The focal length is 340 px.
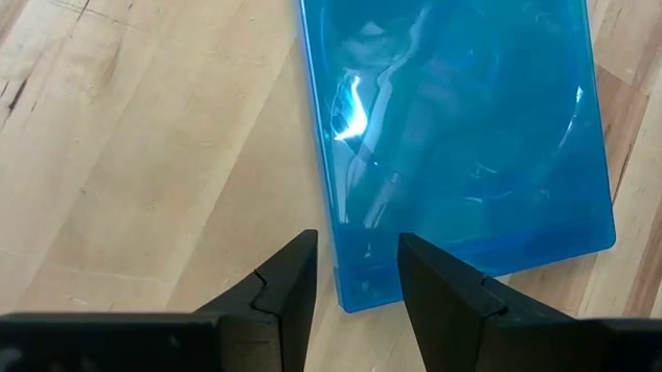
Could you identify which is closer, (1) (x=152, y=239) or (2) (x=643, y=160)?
(1) (x=152, y=239)

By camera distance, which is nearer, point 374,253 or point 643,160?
point 374,253

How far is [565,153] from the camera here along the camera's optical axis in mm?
156

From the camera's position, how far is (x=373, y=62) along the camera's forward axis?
0.459 ft

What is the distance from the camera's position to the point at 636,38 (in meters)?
0.180

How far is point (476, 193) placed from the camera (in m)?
0.147

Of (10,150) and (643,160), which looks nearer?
(10,150)

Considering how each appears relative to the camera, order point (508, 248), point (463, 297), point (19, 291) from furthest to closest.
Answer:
1. point (508, 248)
2. point (19, 291)
3. point (463, 297)

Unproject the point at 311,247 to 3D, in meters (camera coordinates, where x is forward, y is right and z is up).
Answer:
(0.091, -0.005, -0.016)

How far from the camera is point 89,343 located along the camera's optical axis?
33 millimetres

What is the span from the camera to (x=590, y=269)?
0.547 feet

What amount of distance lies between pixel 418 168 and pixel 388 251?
0.121 feet

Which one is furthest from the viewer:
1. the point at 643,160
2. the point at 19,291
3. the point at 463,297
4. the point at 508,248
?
the point at 643,160

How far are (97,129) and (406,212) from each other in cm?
12.2

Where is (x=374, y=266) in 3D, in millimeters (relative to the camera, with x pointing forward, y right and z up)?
(138, 18, -33)

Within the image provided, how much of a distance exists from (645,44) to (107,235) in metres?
0.275

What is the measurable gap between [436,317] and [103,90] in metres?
0.134

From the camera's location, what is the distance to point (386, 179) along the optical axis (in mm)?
140

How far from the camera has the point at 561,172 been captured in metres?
0.155

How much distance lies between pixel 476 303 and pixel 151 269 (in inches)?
4.42

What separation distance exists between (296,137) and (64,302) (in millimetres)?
102

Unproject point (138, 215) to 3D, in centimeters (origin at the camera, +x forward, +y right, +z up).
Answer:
(12.4, -7.1, -1.1)

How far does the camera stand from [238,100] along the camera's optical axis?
0.134m
